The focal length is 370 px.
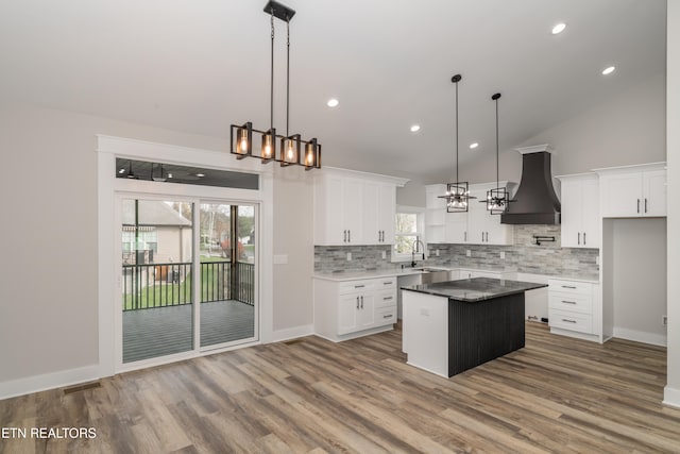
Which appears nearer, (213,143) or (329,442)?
(329,442)

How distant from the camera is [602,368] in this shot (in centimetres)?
451

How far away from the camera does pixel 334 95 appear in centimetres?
461

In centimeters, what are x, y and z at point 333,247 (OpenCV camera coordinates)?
(-12, 34, 629)

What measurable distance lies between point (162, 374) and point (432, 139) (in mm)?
5350

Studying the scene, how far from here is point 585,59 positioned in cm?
474

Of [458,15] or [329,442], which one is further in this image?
[458,15]

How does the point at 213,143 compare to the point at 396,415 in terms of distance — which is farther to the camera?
the point at 213,143

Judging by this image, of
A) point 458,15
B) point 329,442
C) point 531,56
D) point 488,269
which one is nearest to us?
point 329,442

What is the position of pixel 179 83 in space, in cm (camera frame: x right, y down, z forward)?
(-170, -152, 390)

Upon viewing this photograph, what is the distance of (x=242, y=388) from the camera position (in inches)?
152

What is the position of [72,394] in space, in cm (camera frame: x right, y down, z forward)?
(-269, 169, 371)

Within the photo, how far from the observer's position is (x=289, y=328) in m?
5.70

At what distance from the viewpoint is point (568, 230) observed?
6137mm

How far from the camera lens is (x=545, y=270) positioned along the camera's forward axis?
6.73 meters

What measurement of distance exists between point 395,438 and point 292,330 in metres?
3.04

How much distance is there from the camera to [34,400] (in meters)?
3.59

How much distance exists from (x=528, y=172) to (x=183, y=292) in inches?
238

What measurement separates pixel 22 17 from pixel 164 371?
3.66m

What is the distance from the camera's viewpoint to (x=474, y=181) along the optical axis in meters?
7.76

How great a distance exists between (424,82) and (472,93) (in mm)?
865

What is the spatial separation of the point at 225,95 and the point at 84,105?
1.47m

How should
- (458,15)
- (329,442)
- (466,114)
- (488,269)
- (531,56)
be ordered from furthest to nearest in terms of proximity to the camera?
(488,269) → (466,114) → (531,56) → (458,15) → (329,442)
